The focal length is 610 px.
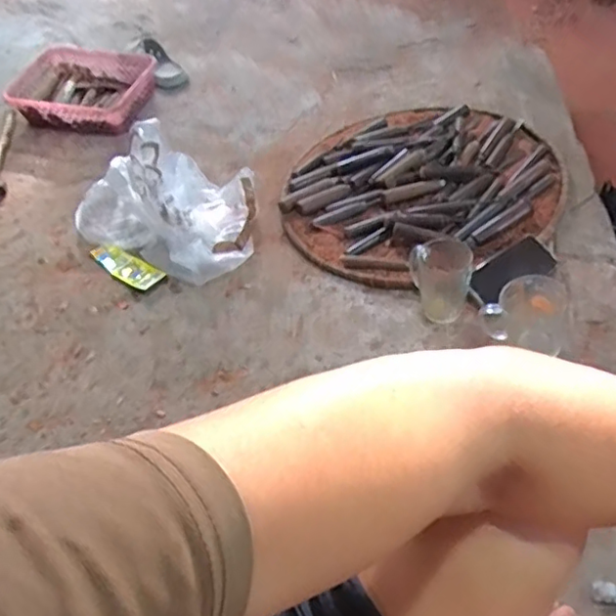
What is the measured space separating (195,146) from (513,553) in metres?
1.170

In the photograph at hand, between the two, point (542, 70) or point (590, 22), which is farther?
point (590, 22)

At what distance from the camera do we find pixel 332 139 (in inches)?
48.65

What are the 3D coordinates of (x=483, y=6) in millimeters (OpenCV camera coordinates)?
(464, -797, 1604)

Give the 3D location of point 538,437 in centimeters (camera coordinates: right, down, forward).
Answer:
(9.3, 5.2, 24.5)

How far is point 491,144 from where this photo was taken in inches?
44.16

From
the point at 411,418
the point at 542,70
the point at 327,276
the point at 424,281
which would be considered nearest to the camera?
the point at 411,418

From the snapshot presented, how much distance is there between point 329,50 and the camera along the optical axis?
4.953ft

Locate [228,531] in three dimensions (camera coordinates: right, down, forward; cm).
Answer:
(-2.2, 6.3, 17.1)

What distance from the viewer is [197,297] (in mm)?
1003

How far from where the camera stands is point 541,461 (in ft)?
0.815

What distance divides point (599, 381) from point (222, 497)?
0.191 m

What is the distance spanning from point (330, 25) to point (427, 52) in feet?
0.990

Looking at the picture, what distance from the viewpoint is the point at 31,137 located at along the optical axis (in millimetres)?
1341

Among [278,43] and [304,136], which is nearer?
[304,136]

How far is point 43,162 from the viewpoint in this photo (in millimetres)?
1276

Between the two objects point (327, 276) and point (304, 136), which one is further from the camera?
point (304, 136)

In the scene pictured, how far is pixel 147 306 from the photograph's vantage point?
101.6 cm

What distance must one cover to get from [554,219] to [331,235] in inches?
14.52

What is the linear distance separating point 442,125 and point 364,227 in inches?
11.73

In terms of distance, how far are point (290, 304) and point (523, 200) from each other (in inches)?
16.81

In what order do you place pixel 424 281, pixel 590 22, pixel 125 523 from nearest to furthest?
pixel 125 523, pixel 424 281, pixel 590 22

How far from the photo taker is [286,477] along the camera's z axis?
7.36 inches
